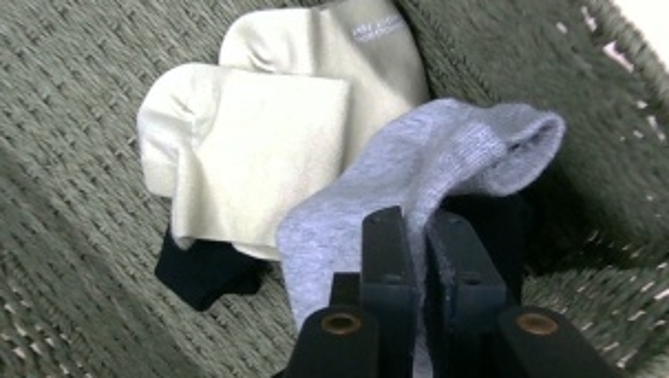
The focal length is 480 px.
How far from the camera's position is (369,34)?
0.23 m

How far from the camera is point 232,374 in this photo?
25.9 cm

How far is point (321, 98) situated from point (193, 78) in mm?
70

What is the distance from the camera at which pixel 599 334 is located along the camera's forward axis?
0.504ft

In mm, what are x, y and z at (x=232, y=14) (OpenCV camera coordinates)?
(-50, -87, 251)

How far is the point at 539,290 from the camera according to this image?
215mm

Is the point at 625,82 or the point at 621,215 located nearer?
the point at 625,82

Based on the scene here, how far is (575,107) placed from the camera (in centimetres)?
16.5

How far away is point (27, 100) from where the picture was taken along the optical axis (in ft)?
0.87

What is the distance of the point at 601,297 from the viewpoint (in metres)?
0.17

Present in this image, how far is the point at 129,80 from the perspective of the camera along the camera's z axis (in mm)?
258

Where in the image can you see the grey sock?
(422,164)

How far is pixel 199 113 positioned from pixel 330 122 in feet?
0.22

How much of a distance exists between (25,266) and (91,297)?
0.130ft

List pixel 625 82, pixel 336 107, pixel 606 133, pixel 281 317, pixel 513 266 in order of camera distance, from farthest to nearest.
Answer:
pixel 281 317, pixel 336 107, pixel 513 266, pixel 606 133, pixel 625 82

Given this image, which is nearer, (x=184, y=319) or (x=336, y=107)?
(x=336, y=107)

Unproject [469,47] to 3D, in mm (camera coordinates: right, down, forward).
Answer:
(62, -64, 219)

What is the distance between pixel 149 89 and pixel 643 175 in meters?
0.23
